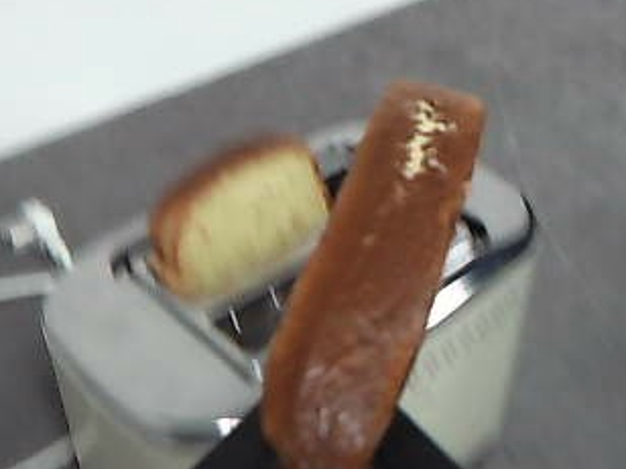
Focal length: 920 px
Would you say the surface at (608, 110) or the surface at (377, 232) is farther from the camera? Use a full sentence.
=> Between the surface at (608, 110) and the surface at (377, 232), the object deeper in the scene is the surface at (608, 110).
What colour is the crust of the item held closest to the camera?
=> Brown
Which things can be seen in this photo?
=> A toaster, two slices of bread, black gripper fingers and a white object at the left edge are in view.
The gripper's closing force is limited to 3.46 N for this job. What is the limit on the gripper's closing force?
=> The closing force is limited to 3.46 N.
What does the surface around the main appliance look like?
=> It is a plain, dark grey surface.
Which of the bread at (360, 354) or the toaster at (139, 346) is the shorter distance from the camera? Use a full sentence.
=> Comparing how far the bread at (360, 354) and the toaster at (139, 346) are from the camera, the nearer is the bread.
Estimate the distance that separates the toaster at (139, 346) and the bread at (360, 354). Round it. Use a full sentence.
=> In the real scene, the toaster at (139, 346) and the bread at (360, 354) are separated by 33 centimeters, point to point.
